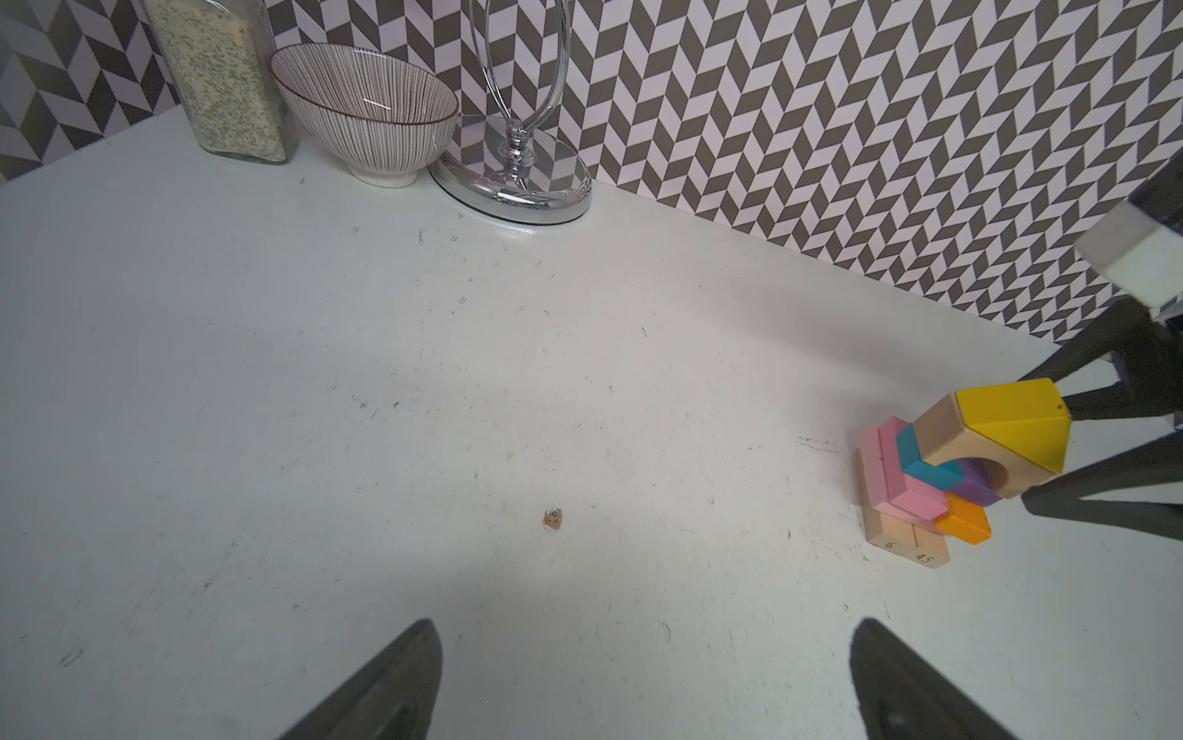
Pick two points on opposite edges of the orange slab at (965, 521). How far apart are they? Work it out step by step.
Actual size ≈ 3.0 cm
Opposite edges: (946, 513), (991, 533)
Size in the image = √((991 − 946)² + (533 − 513)²) = 49 px
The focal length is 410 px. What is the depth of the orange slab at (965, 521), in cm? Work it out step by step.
Depth = focal length × actual size ÷ size in the image = 410 × 3.0 ÷ 49 = 25.1 cm
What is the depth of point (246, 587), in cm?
15.9
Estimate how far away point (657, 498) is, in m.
0.240
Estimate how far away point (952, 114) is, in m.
0.426
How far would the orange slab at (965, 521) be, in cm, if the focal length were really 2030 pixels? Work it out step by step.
Depth = focal length × actual size ÷ size in the image = 2030 × 3.0 ÷ 49 = 124.3 cm
